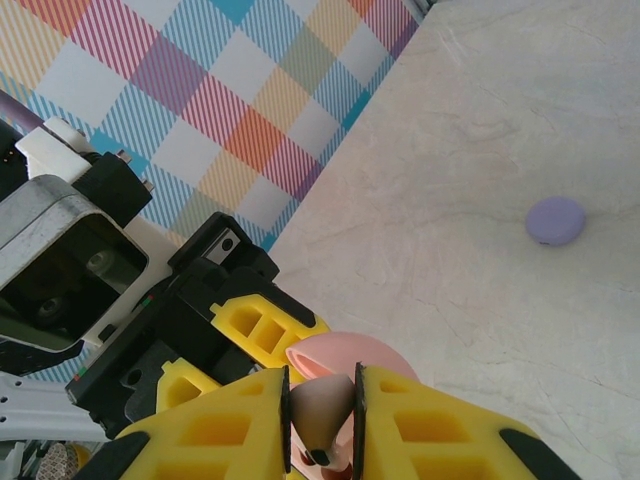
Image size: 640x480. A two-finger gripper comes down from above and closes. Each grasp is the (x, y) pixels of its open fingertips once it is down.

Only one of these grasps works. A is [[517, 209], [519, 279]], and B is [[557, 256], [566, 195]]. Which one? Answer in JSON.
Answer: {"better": "B", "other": "misses"}

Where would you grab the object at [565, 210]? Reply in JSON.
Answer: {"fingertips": [[522, 243], [594, 206]]}

